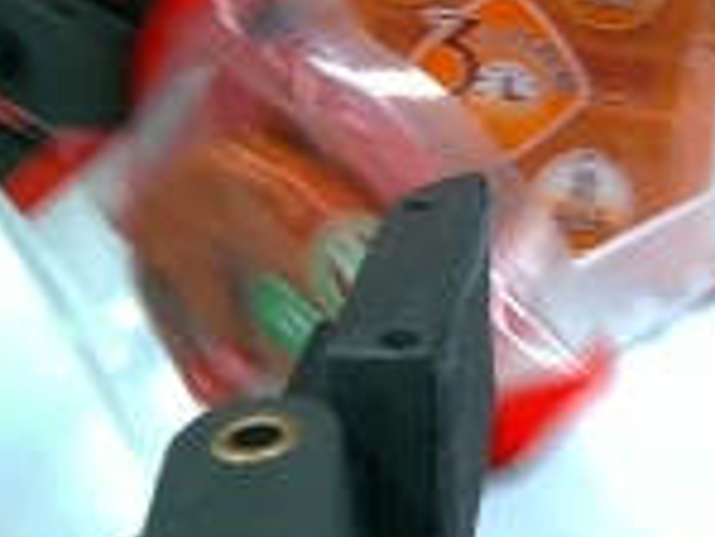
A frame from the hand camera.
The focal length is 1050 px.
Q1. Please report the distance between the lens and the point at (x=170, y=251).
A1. About 19.9 cm

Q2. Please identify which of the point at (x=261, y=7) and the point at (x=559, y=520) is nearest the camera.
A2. The point at (x=261, y=7)

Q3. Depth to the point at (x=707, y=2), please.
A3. About 32.1 cm

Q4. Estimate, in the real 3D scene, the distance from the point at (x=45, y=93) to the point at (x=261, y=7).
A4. About 4.3 cm

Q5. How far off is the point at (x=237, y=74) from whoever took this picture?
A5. About 17.8 cm

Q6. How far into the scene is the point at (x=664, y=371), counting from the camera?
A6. About 33.9 cm

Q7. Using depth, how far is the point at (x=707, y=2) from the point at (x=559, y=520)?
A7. About 16.9 cm

